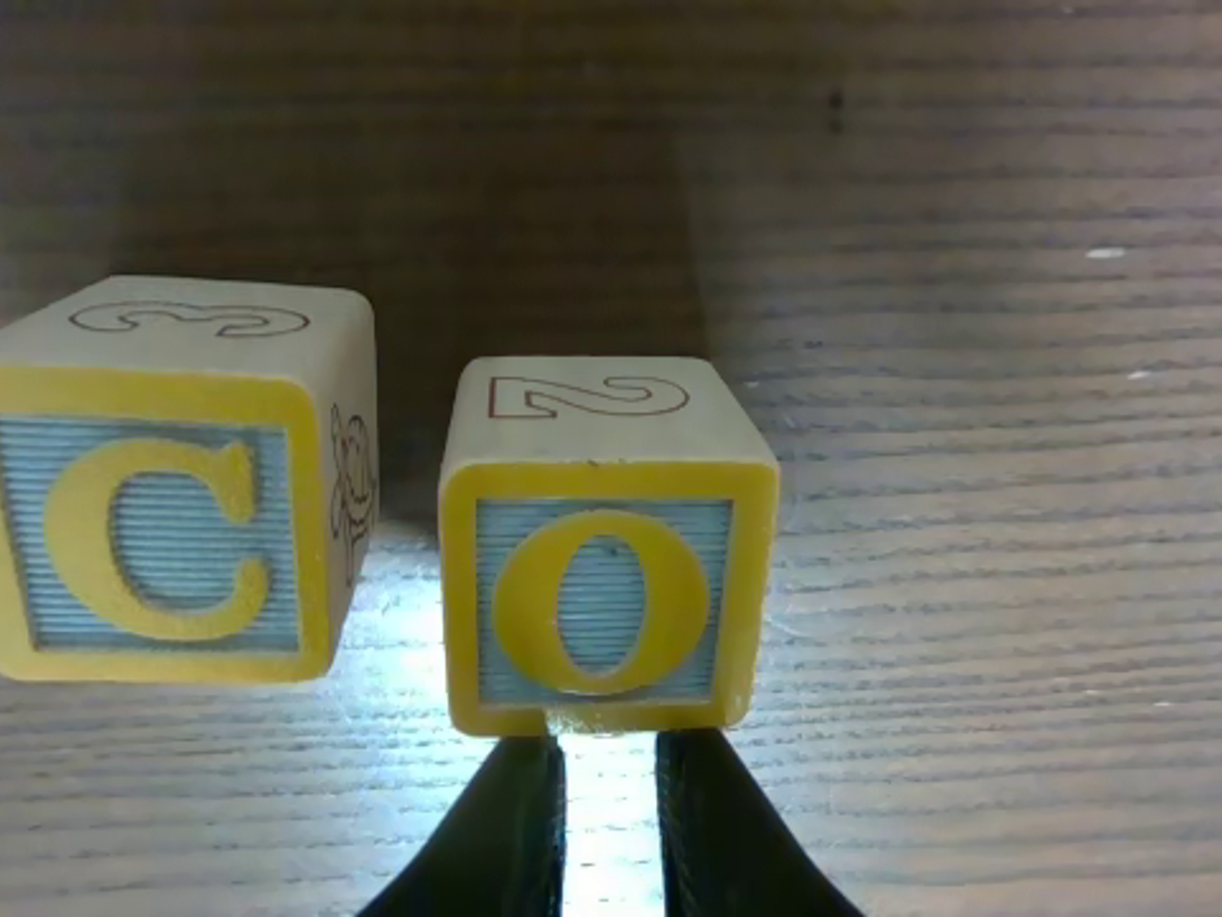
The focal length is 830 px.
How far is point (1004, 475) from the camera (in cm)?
11.0
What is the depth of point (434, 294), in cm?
9.3
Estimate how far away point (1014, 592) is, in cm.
11.8
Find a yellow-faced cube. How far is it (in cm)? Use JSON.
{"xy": [612, 469], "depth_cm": 7.1}
